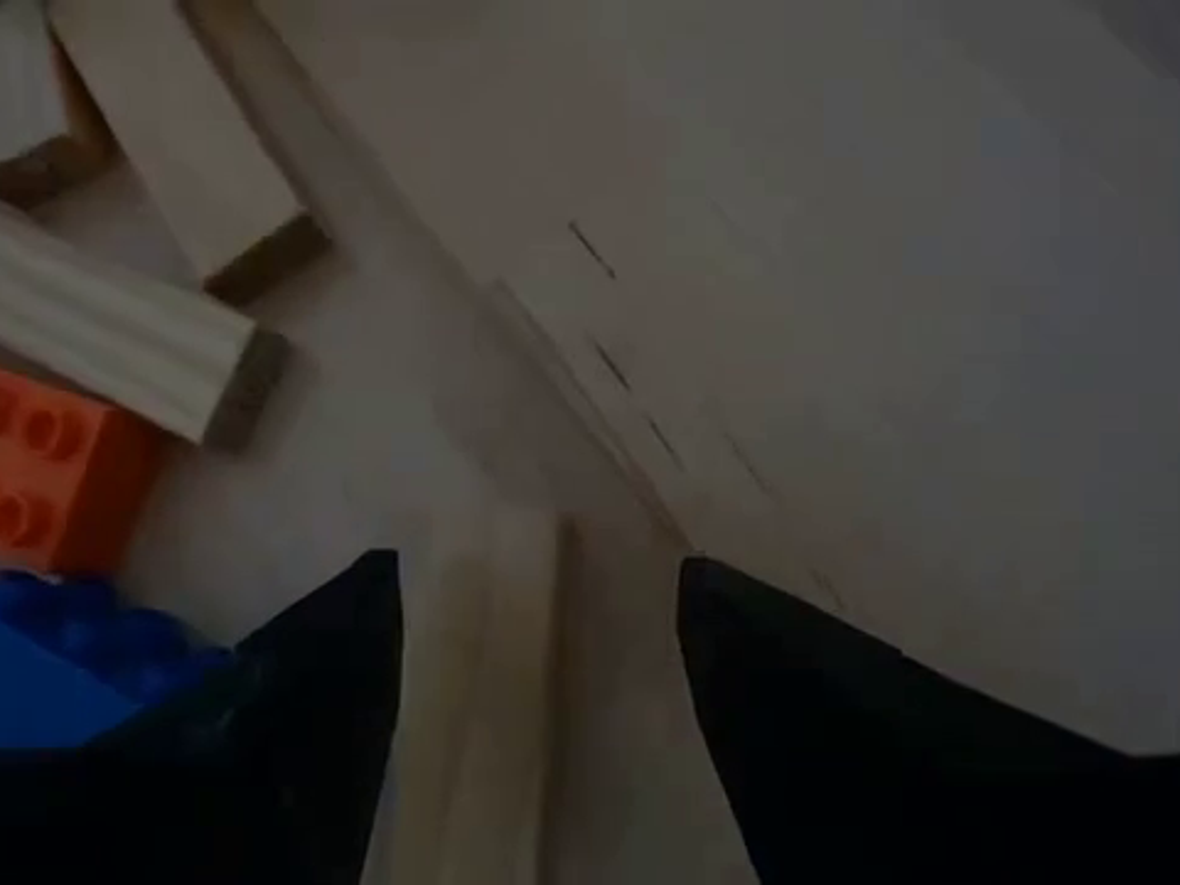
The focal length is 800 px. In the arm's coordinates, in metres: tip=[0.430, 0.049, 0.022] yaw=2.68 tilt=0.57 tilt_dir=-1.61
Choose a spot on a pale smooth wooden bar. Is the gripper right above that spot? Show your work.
Pale smooth wooden bar: at (480, 689)
Where the gripper would land: (578, 580)
Gap right in the picture ≈ -0.016 m
Gap up in the picture ≈ -0.019 m
Picture right, in the arm's axes = (cos(yaw), sin(yaw)) = (cos(2.68), sin(2.68)) = (-0.895, 0.445)
Picture up, in the arm's axes = (-sin(yaw), cos(yaw)) = (-0.445, -0.895)
Move = gap right × picture right + gap up × picture up = -0.016 × (-0.895, 0.445) + (-0.019) × (-0.445, -0.895) = (0.023, 0.010) m
Goal = tip + move = (0.430, 0.049) + (0.023, 0.010) = (0.453, 0.059) m
Length of the move = √(0.023² + 0.010²) = 0.025 m
Lined up (within 0.02 m)? 0.025 ≥ 0.02, so no
